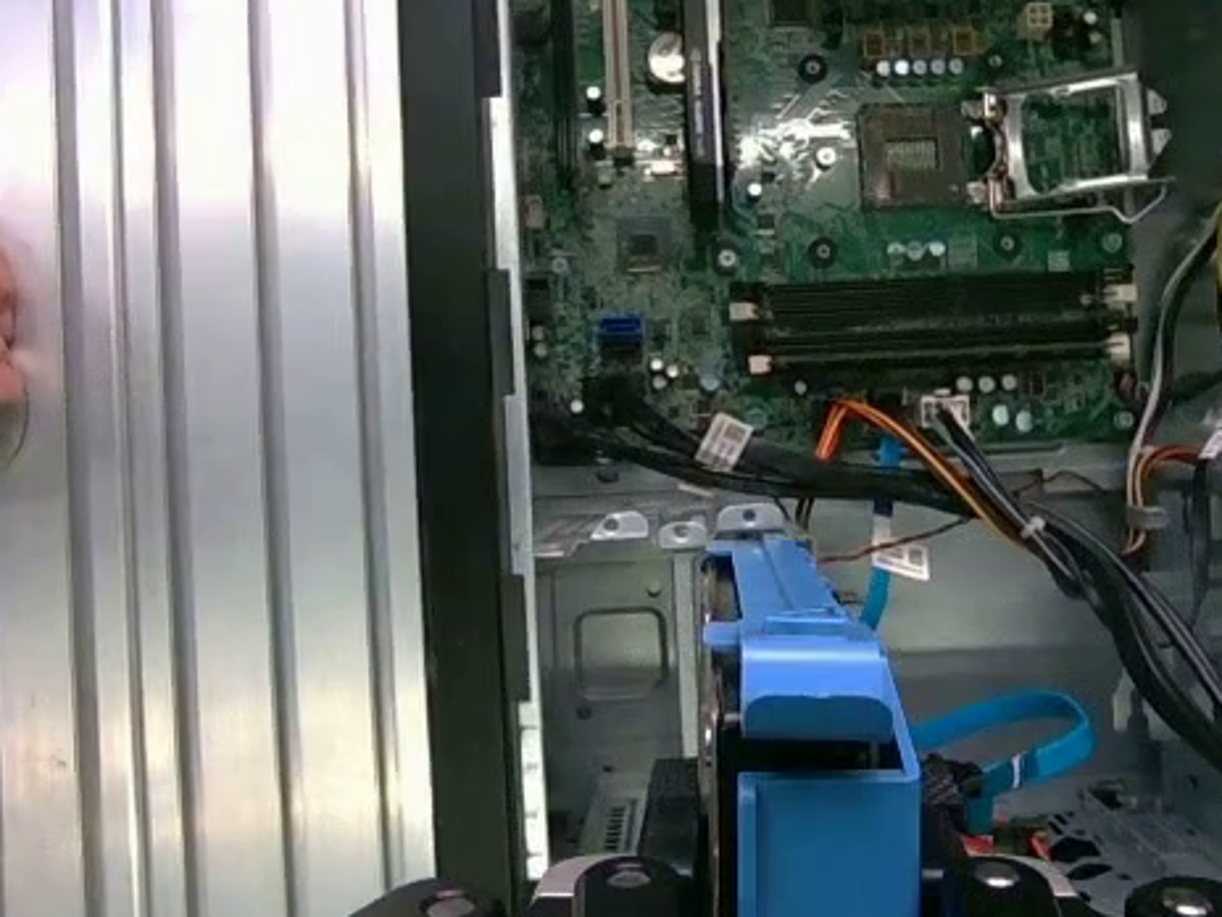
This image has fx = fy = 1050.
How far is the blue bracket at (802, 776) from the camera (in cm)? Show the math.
Actual span: about 2.1 cm
Endpoints: (737, 782), (918, 766)
Apparent span = sqrt((918 - 737)^2 + (782 - 766)^2) = 182 px
Distance = focal length * actual span / apparent span = 1050 * 2.1 / 182 = 12.1 cm
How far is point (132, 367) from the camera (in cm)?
42.8
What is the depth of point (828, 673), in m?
0.125
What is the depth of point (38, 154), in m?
0.430
